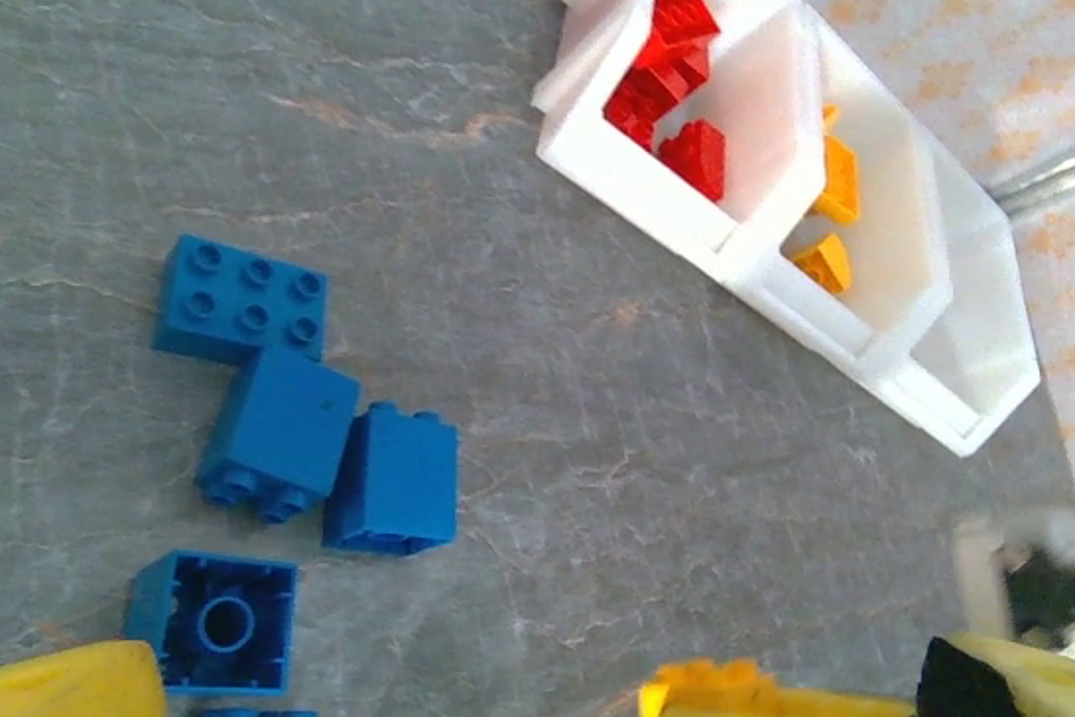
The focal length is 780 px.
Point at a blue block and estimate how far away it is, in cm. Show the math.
Position in the image: (231, 300)
Edges: (162, 290), (322, 320)
Span in pixels = √((322 − 162)² + (320 − 290)²) = 163 px
True span ≈ 4.8 cm
Depth = focal length × true span / span in pixels = 780 × 4.8 / 163 = 23.0 cm
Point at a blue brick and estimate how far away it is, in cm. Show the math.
Position in the image: (280, 436)
Edges: (255, 501), (311, 362)
Span in pixels = √((311 − 255)² + (501 − 362)²) = 150 px
True span ≈ 4.4 cm
Depth = focal length × true span / span in pixels = 780 × 4.4 / 150 = 22.9 cm
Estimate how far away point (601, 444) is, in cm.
34.3
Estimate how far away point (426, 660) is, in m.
0.260
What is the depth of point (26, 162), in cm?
23.1
